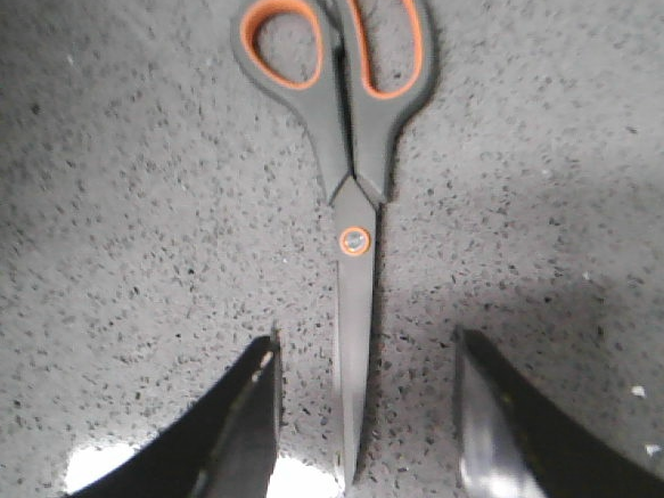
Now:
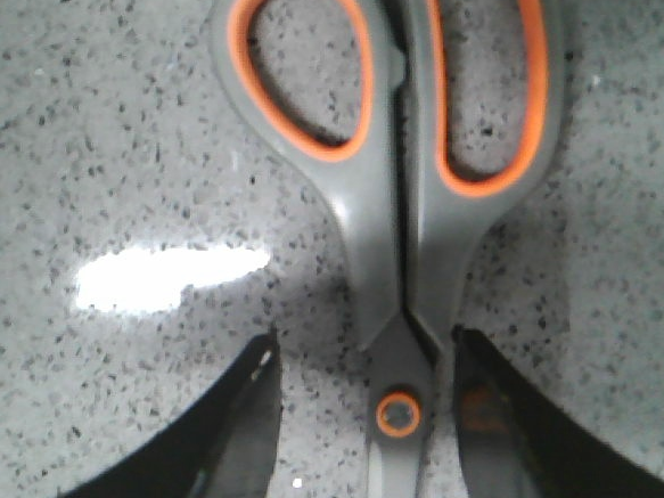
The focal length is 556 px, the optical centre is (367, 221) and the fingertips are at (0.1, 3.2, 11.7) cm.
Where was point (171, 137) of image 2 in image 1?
[208, 100]
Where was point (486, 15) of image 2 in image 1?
[388, 17]
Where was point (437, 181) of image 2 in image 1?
[364, 92]
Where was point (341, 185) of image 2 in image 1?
[306, 102]
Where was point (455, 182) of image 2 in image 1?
[376, 93]
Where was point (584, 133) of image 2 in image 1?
[456, 70]
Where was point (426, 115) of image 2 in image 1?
[355, 60]
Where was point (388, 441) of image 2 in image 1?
[349, 258]
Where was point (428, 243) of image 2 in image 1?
[363, 129]
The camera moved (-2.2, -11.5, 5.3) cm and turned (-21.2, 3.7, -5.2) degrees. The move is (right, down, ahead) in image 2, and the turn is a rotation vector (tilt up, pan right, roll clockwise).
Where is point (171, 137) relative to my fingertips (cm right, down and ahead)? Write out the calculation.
Same point in image 1: (208, 100)
Lens distortion: small
Without the rotation = (208, 100) rotated by (21.2, -3.7, 5.2) degrees = (160, -173)
Disparity in y = -173 - 137 = -310 px
Pixels from centre = -173 - 221 = -394 px
Depth = (focal length × move down - pixels from centre × move ahead) / disparity = (556 × (-11.5) - (-394) × 5.3) / (-310) = (-6394 - (-2088.2)) / (-310) = -4305.8 / (-310) = 13.9 cm
Right of the camera = (x - centre x) × depth / focal length = (171 - 367) × 13.9 / 556 = -4.9 cm
Down from the camera = (y - centre y) × depth / focal length = (137 - 221) × 13.9 / 556 = -2.1 cm
From the fingertips = (right, down, depth) - fingertips = (-4.9, -2.1, 13.9) - (0.1, 3.2, 11.7) = (-5.0, -5.3, 2.2) cm
Between the fingers? no
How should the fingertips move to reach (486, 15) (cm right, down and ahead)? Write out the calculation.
Same point in image 1: (388, 17)
Lens distortion: small
Without the rotation = (388, 17) rotated by (21.2, -3.7, 5.2) degrees = (386, -265)
Disparity in y = -265 - 15 = -280 px
Pixels from centre = -265 - 221 = -486 px
Depth = (focal length × move down - pixels from centre × move ahead) / disparity = (556 × (-11.5) - (-486) × 5.3) / (-280) = (-6394 - (-2575.8)) / (-280) = -3818.2 / (-280) = 13.6 cm
Right of the camera = (x - centre x) × depth / focal length = (486 - 367) × 13.6 / 556 = 2.9 cm
Down from the camera = (y - centre y) × depth / focal length = (15 - 221) × 13.6 / 556 = -5.0 cm
From the fingertips = (right, down, depth) - fingertips = (2.9, -5.0, 13.6) - (0.1, 3.2, 11.7) = (2.8, -8.2, 1.9) cm
Between the fingers? no
